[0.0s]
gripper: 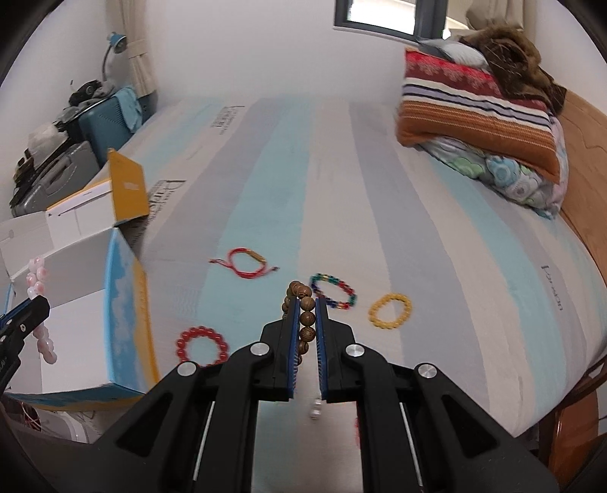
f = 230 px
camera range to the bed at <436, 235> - 0.448 m.
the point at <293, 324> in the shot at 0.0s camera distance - 0.090 m.
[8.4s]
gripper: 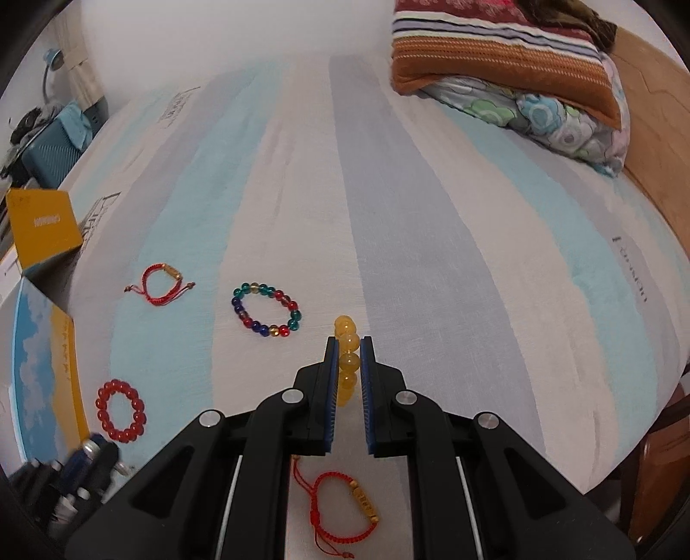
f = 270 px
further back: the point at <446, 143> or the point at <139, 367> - The point at <446, 143>.
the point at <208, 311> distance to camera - 0.238 m.
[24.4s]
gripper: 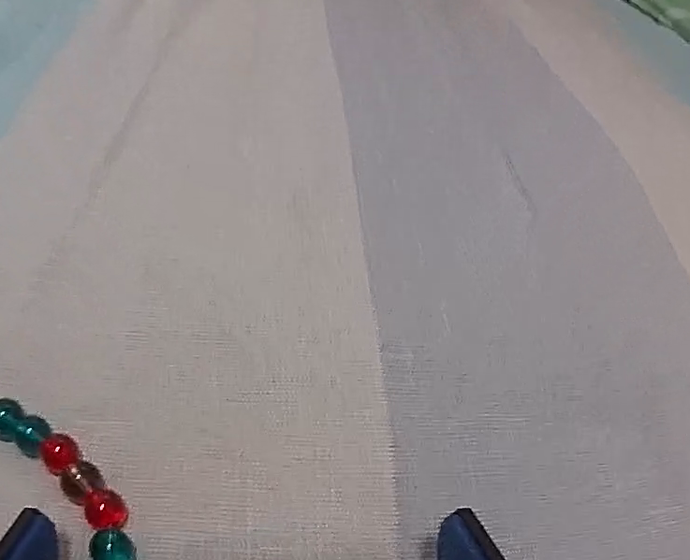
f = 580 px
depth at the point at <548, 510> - 0.135 m.
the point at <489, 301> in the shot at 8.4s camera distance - 0.252 m.
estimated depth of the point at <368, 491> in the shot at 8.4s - 0.160 m.
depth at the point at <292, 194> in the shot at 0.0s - 0.509 m.
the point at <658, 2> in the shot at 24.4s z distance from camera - 0.528 m.
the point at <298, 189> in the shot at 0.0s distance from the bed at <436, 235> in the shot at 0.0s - 0.326 m.
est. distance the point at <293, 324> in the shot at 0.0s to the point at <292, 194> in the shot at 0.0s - 0.445 m.
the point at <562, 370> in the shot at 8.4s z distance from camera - 0.207 m.
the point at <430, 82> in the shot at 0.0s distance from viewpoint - 0.613 m.
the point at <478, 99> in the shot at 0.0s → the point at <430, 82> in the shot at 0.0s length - 0.191 m.
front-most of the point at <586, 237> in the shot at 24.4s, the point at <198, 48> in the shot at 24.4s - The point at <586, 237> in the shot at 24.4s.
